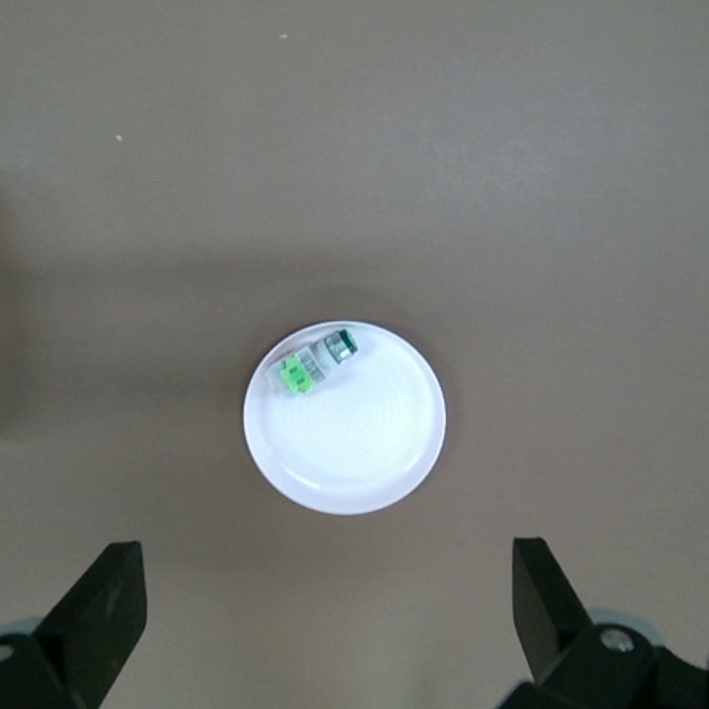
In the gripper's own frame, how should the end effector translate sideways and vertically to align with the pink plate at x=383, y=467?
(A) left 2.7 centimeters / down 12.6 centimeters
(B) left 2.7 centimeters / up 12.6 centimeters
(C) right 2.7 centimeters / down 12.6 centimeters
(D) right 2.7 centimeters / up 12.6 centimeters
C
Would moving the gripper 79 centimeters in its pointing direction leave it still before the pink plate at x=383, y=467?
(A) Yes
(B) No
B
